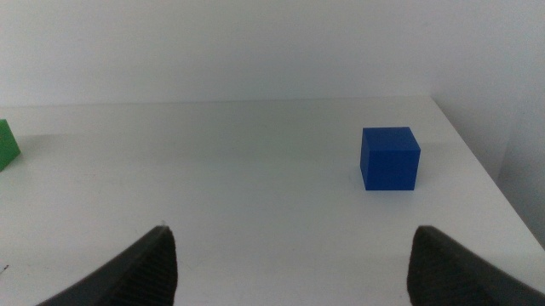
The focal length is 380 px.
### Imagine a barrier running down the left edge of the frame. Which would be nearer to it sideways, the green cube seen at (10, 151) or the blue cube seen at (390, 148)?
The green cube

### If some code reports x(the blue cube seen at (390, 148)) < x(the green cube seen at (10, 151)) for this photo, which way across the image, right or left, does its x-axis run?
Left

